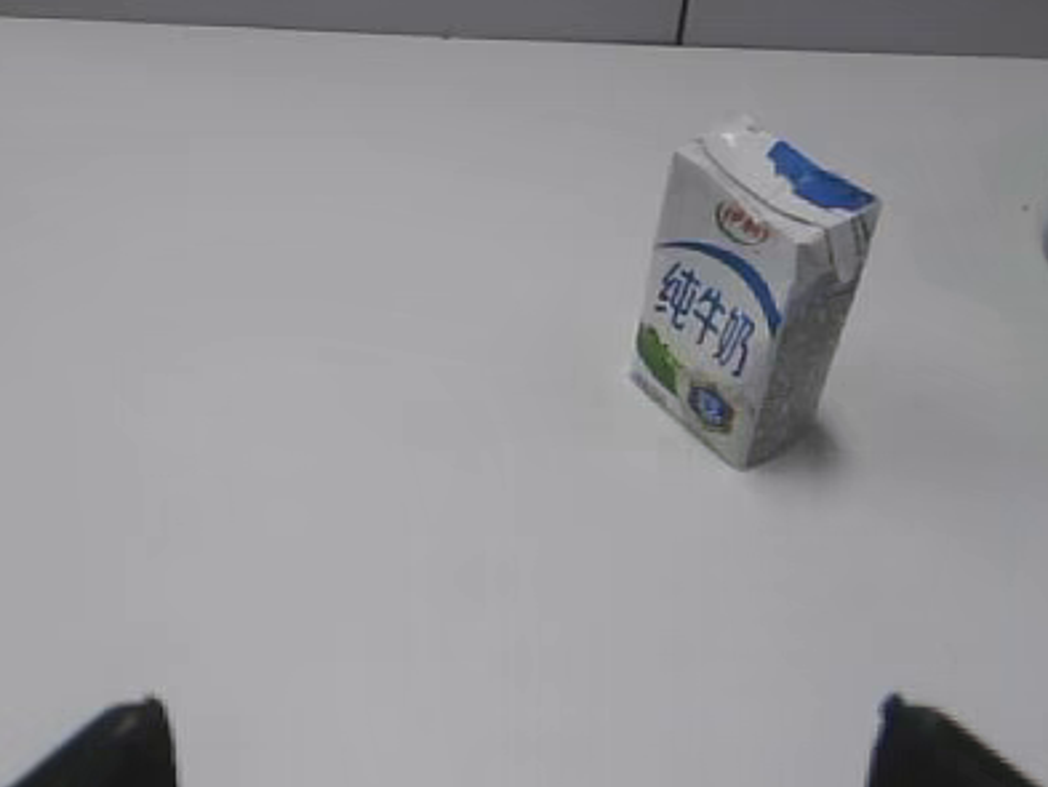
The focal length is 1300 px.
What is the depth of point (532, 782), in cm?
39.2
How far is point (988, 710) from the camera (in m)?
0.419
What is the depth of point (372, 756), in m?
0.396
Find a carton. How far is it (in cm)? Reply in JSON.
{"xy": [764, 233], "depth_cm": 42.6}
